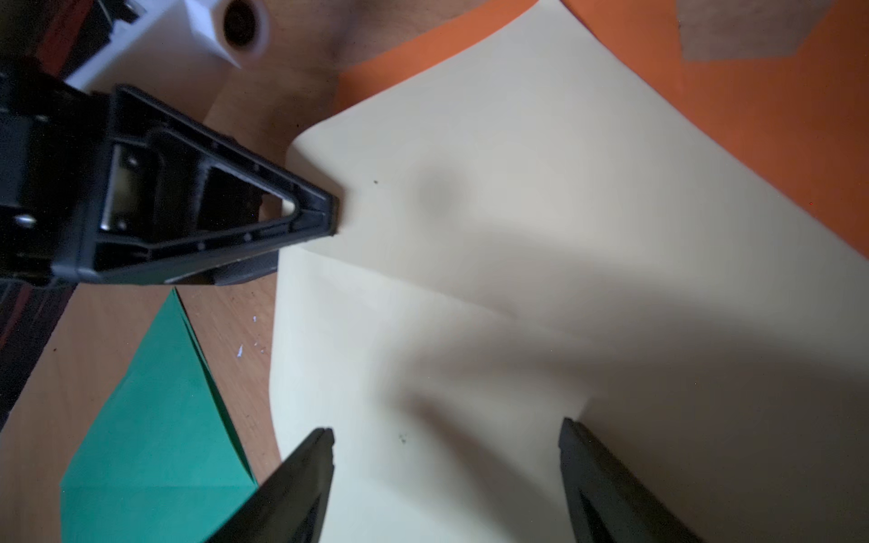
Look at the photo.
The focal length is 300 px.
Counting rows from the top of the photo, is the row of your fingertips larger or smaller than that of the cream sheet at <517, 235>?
Larger

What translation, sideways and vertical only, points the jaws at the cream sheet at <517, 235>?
Right: 2.9 cm / up: 4.6 cm

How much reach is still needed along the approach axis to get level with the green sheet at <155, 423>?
8.2 cm

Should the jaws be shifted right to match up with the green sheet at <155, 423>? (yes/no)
No

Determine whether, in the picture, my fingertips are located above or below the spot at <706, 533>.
Above

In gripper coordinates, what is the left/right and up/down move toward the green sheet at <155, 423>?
Left: 20.1 cm / down: 9.8 cm

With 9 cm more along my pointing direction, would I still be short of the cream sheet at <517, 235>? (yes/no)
No

